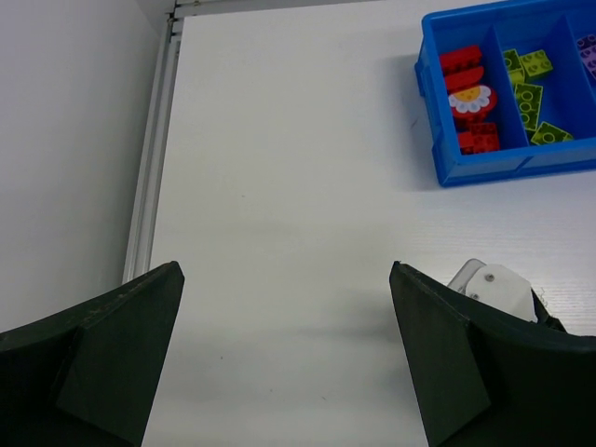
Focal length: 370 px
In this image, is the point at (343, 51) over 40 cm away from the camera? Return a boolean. true
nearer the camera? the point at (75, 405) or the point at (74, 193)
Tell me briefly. The point at (75, 405) sits closer.
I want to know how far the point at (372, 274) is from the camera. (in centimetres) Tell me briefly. It's about 44.1 cm away.
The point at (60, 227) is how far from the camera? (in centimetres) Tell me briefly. Roughly 45.7 cm from the viewpoint.
